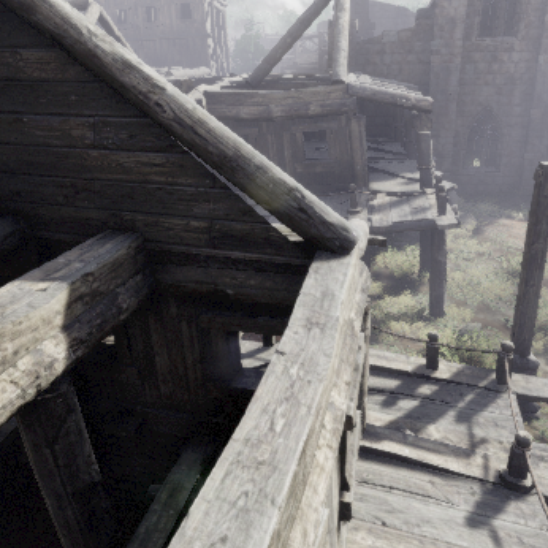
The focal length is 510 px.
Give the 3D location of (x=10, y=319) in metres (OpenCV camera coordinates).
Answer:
(-2.08, 0.35, 3.94)

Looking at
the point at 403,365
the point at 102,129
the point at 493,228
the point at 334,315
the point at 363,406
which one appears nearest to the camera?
the point at 334,315

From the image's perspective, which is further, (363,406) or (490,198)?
(490,198)

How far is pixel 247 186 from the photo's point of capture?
5262 millimetres

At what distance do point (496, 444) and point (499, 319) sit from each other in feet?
25.0

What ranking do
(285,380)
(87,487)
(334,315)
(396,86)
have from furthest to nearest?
1. (396,86)
2. (87,487)
3. (334,315)
4. (285,380)

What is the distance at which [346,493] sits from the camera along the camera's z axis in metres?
5.20

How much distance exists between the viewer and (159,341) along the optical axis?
22.3ft

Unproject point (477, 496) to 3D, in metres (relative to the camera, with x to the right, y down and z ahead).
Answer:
(2.50, 2.74, 6.40)

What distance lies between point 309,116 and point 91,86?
34.1ft

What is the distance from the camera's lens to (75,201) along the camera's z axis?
19.7 feet

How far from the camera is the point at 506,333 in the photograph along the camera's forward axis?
13.7 metres

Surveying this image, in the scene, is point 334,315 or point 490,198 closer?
point 334,315

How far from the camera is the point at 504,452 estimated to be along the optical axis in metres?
7.34

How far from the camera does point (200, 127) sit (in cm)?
514

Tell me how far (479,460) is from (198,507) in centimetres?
569

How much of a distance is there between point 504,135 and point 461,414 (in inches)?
811

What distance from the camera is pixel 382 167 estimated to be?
17828 mm

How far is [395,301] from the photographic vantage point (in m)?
14.8

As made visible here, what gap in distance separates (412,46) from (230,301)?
21762 millimetres

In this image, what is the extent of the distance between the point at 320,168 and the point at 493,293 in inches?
247

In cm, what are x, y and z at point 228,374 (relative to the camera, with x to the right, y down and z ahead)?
(-61, 133, 674)

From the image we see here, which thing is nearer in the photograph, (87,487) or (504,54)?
(87,487)
